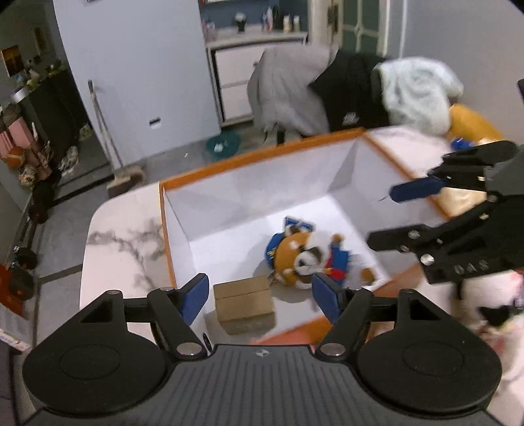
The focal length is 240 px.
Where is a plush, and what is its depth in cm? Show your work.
Pixel: (299, 252)
Endpoints: (268, 244), (347, 271)
Size in pixels = √((347 − 268)² + (271 − 244)²) = 83 px
Actual size ≈ 10.2 cm
Depth = focal length × actual size / size in pixels = 240 × 10.2 / 83 = 29.5 cm
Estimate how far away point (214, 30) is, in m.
1.481
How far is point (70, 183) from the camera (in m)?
1.797
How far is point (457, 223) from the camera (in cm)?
11.8
